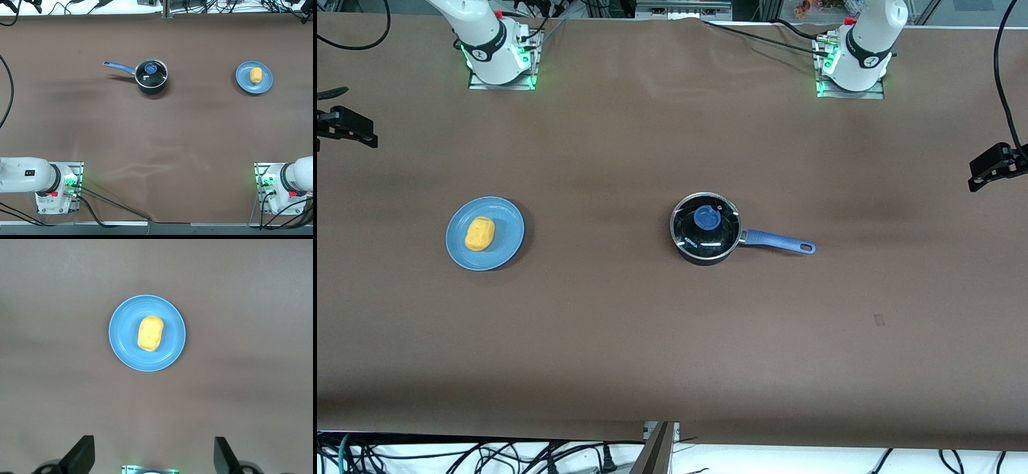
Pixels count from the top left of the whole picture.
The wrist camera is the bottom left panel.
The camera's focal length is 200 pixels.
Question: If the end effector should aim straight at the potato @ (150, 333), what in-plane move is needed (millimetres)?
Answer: 34 to the left, then 100 up

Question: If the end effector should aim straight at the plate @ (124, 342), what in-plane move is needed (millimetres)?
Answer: 109 to the left, then 80 up

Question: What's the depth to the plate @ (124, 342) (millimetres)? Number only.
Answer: 551

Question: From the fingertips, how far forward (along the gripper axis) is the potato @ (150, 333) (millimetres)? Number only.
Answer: 349

